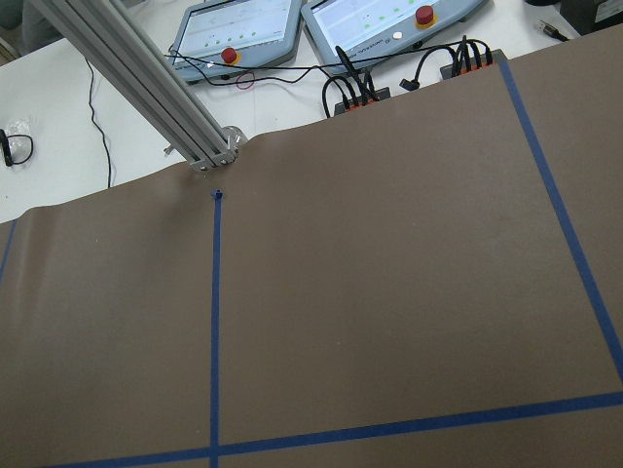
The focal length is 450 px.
farther from camera: pixel (606, 224) or pixel (173, 356)?

pixel (173, 356)

Which of pixel (55, 21) and pixel (301, 216) is at the front, depth-wise?

pixel (55, 21)

Please tell me the depth of pixel (108, 453) as seen from the camera. [inches]

20.2

How big is the depth gap between pixel (224, 230) and pixel (581, 381)? [inches]

8.4

Please compute the straight-line distance between pixel (173, 356) and pixel (581, 381). [inches]

16.9

